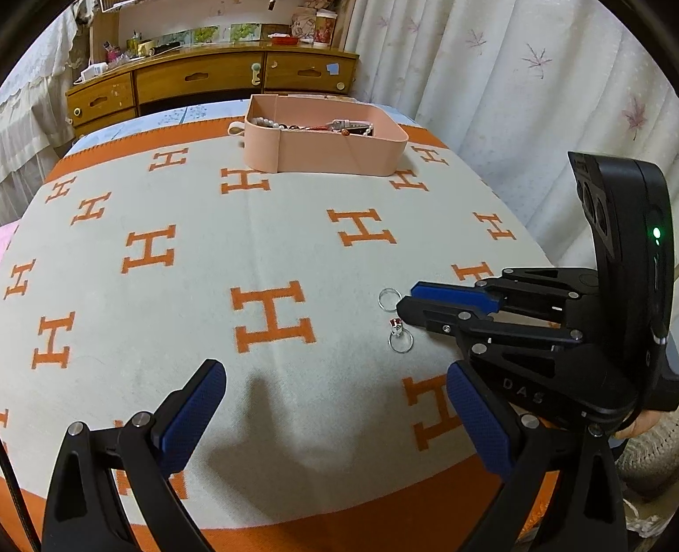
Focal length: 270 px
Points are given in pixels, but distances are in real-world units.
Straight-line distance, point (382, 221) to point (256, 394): seven inches.
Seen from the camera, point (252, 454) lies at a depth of four inches.
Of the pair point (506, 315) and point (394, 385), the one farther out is point (506, 315).
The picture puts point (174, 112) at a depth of thirteen inches.
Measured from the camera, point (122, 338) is five inches away.
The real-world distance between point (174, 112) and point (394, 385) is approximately twenty inches.
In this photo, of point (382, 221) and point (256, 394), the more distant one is point (382, 221).
